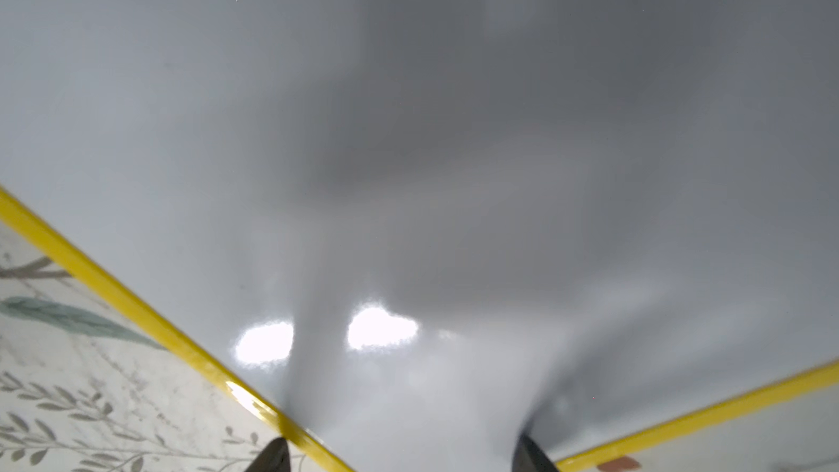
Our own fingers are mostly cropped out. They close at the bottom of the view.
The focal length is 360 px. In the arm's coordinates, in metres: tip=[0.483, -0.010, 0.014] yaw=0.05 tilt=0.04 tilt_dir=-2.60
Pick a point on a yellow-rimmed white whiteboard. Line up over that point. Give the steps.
Yellow-rimmed white whiteboard: pixel (408, 165)
Going straight down, the gripper lands at: (408, 441)
Offset right in the picture ≈ 0.000 m
Offset up in the picture ≈ 0.073 m
Picture right, in the arm's axes = (cos(yaw), sin(yaw)) = (cos(0.05), sin(0.05)) = (0.999, 0.050)
Picture up, in the arm's axes = (-sin(yaw), cos(yaw)) = (-0.050, 0.999)
Move = offset right × picture right + offset up × picture up = 0.000 × (0.999, 0.050) + 0.073 × (-0.050, 0.999) = (-0.004, 0.073) m
Goal = tip + move = (0.483, -0.010) + (-0.004, 0.073) = (0.479, 0.063) m
Length of the move = √((-0.004)² + 0.073²) = 0.073 m
Lined up to begin with (within 0.02 m)? 0.073 ≥ 0.02, so no
